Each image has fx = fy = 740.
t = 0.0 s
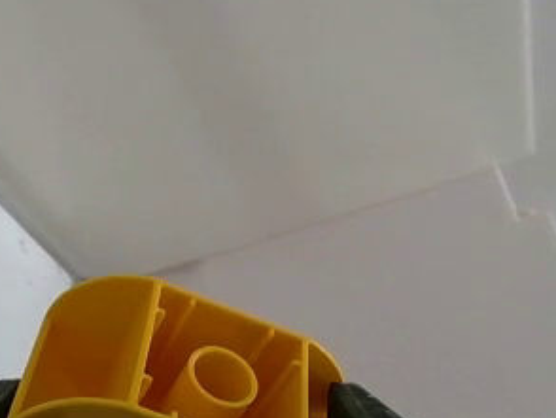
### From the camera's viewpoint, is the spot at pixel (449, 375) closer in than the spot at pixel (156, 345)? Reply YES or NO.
NO

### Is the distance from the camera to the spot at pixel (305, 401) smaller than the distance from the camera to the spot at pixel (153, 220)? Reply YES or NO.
YES

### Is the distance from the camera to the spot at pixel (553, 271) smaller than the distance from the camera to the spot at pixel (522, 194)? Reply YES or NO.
YES

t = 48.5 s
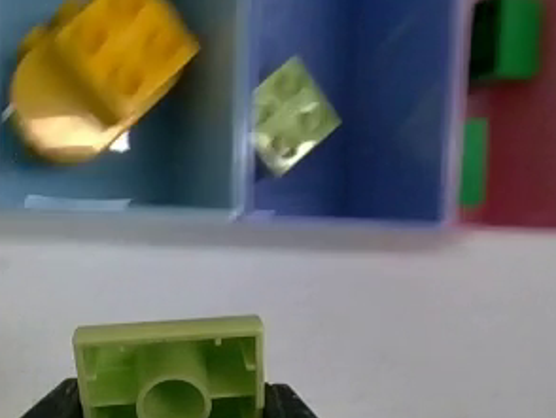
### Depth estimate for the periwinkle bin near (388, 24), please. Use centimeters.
approximately 29.0 centimeters

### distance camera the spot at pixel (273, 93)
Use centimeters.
approximately 28.2 centimeters

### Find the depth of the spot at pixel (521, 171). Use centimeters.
approximately 32.8 centimeters

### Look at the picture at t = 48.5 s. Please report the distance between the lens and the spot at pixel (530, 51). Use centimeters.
approximately 31.6 centimeters

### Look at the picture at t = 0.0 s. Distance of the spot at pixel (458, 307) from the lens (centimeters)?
approximately 82.0 centimeters

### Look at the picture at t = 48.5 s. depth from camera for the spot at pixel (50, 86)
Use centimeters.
approximately 23.4 centimeters

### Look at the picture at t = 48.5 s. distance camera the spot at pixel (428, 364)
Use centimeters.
approximately 34.0 centimeters

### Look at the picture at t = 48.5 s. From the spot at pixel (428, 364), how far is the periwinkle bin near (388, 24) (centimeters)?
approximately 15.0 centimeters

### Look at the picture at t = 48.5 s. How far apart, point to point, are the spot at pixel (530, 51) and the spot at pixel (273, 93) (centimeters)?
approximately 10.9 centimeters

